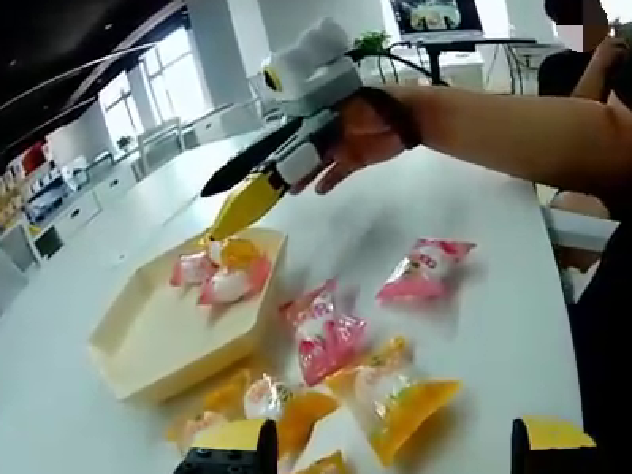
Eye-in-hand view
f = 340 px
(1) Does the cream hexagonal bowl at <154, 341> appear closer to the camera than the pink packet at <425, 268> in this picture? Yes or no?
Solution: no
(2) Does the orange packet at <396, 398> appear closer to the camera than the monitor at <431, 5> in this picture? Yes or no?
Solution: yes
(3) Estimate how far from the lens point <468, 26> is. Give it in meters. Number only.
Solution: 0.88
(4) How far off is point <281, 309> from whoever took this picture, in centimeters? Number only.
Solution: 25
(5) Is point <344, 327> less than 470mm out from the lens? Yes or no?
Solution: yes
